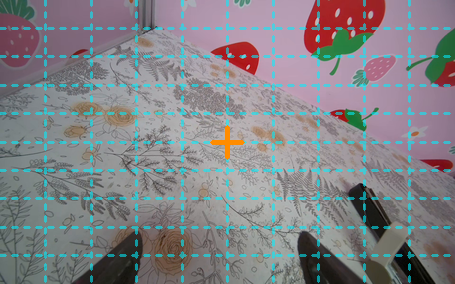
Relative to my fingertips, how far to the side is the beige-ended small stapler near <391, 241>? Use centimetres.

right 21.1

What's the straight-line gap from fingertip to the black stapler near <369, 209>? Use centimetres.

31.1

